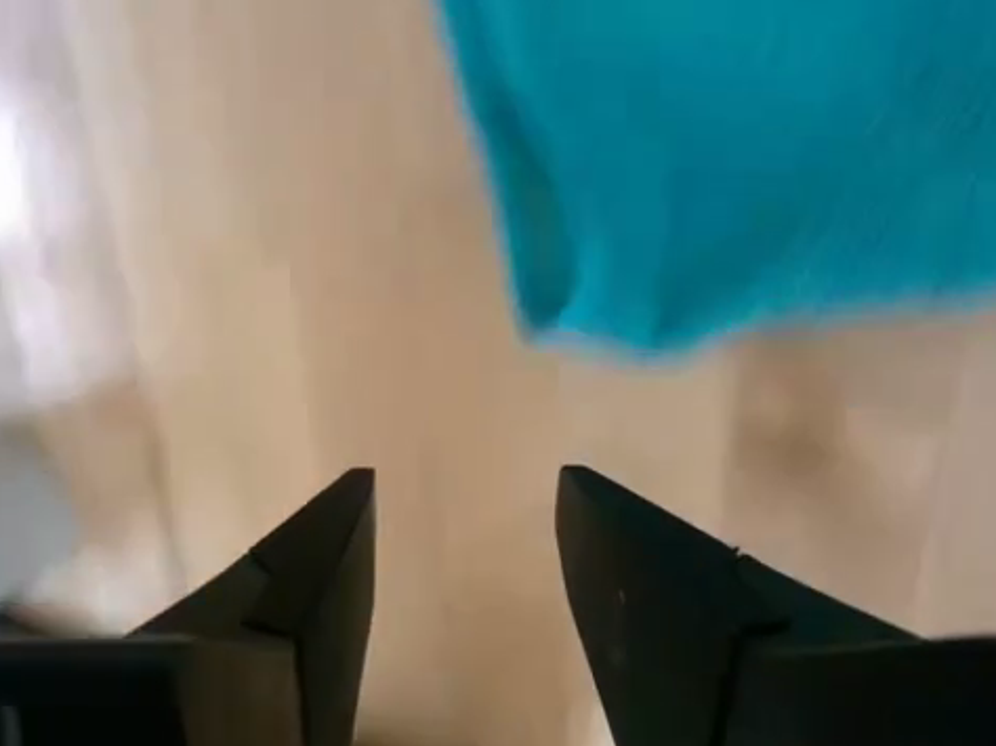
Say the move that gets the fingers lined up with the blue cloth located at 776,160. Report lengths in meters.
Right 0.068 metres, up 0.051 metres
camera to the blue cloth located at 776,160 distance pls
Report lengths in meters.
0.140 metres
